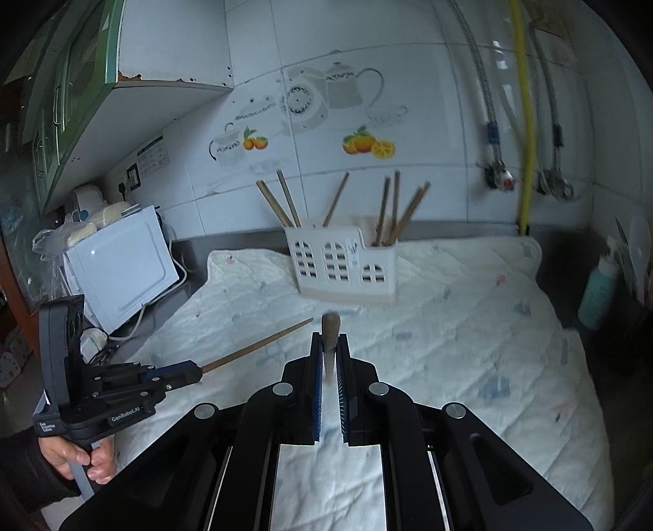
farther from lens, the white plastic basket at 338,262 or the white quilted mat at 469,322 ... The white plastic basket.
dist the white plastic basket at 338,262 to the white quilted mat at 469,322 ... 23.8 cm.
